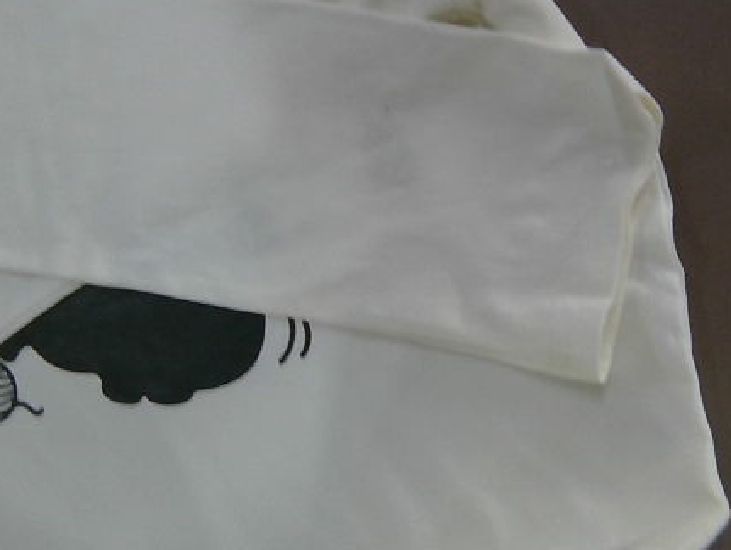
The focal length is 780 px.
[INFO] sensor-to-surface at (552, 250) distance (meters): 0.295
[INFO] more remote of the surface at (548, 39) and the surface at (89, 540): surface at (89, 540)
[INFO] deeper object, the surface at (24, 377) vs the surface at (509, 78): surface at (24, 377)
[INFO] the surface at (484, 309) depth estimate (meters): 0.305
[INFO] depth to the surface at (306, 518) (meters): 0.341
